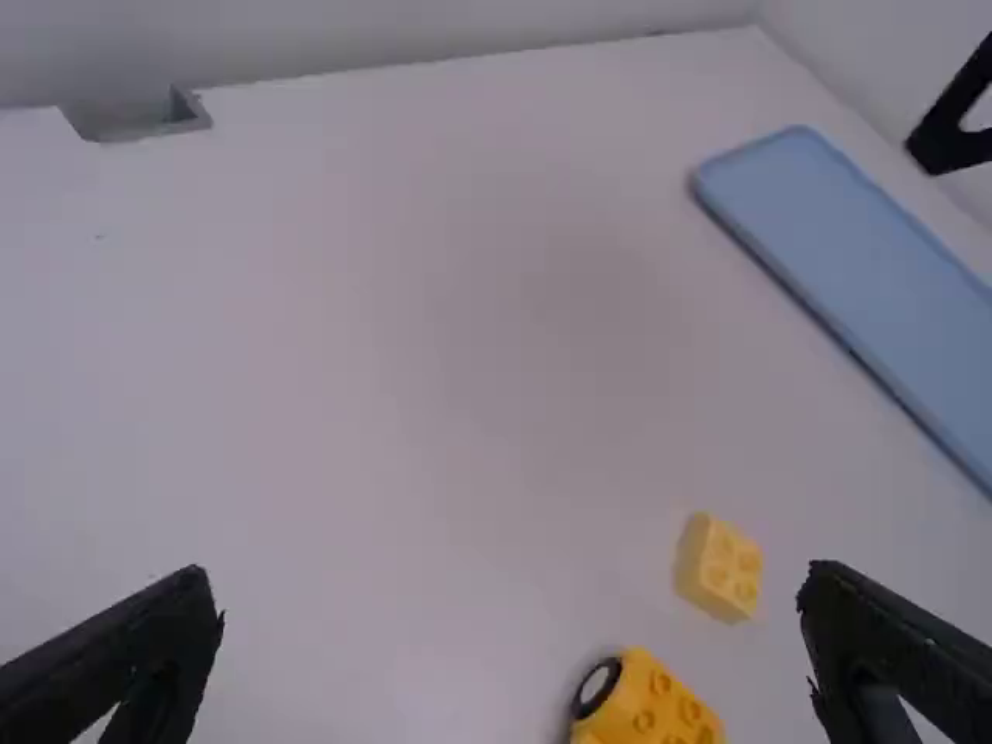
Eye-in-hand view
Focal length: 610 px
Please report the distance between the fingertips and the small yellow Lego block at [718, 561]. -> About 22.9 centimeters.
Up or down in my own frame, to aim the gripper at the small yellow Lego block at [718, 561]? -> Down.
